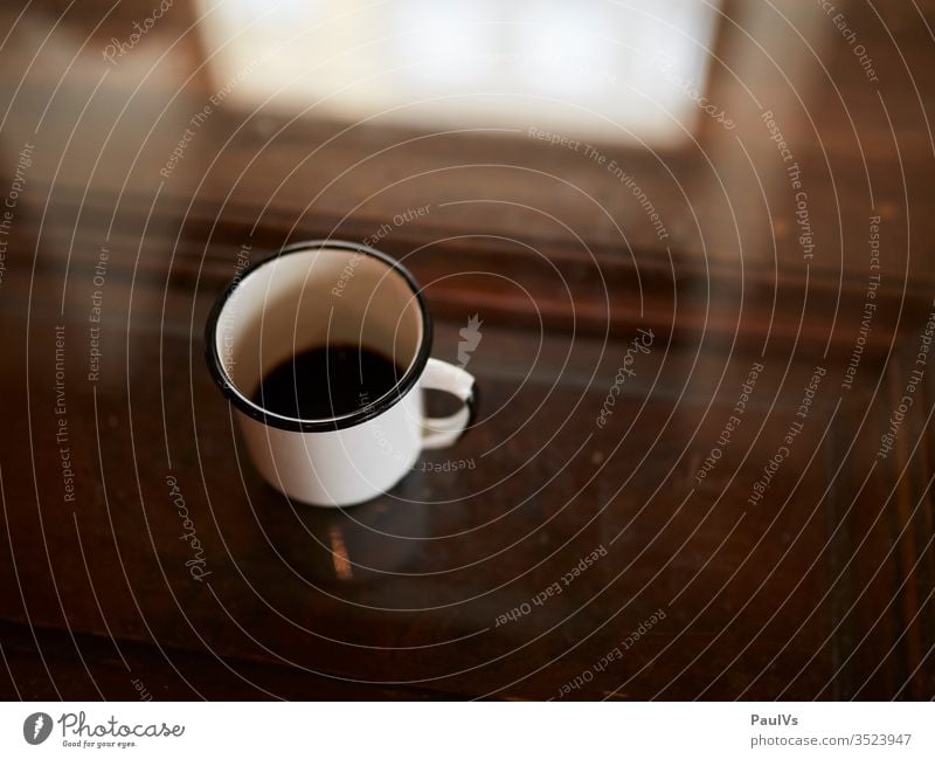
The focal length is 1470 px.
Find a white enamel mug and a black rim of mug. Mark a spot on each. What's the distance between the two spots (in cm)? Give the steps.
White enamel mug: at (318, 319), depth ≈ 59.1 cm
Black rim of mug: at (319, 422), depth ≈ 52.6 cm
Offset across the image ≈ 4.0 cm
Depth offset = 59.1 - 52.6 = 6.5 cm
Straight-line distance = √(offset across the image² + depth offset²) = √(4.0² + 6.5²) = 7.6 cm
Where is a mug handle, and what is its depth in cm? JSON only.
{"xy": [457, 388], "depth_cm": 56.5}
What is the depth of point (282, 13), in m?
0.739
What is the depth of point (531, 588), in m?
0.580
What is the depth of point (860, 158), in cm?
68.2
